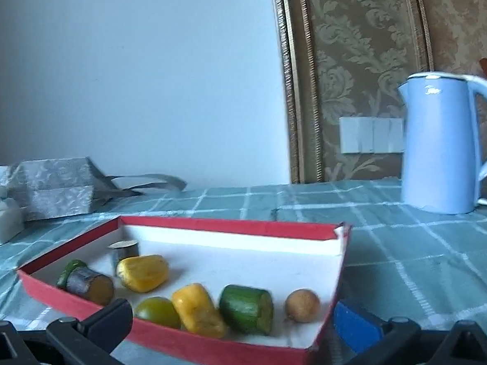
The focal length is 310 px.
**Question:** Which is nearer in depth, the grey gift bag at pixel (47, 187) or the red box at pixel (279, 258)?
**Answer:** red box

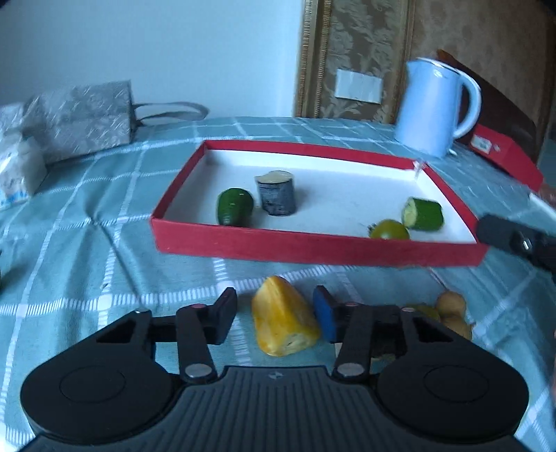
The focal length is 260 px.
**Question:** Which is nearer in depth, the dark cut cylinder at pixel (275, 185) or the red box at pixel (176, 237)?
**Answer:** red box

